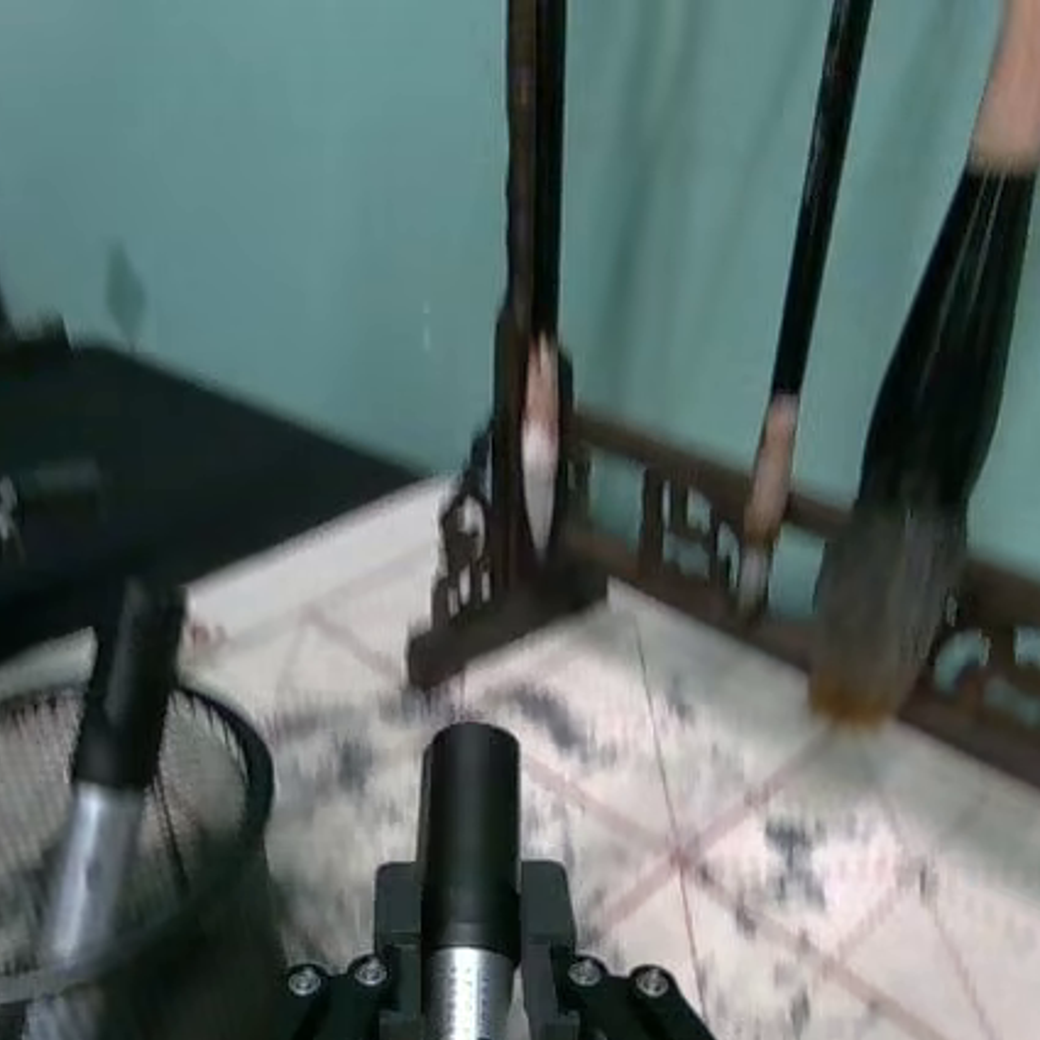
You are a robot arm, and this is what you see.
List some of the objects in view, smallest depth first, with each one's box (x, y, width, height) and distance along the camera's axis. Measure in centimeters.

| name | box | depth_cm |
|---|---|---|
| calligraphy brush | [737, 0, 137, 619] | 26.5 |
| calligraphy brush | [497, 0, 73, 560] | 31.2 |

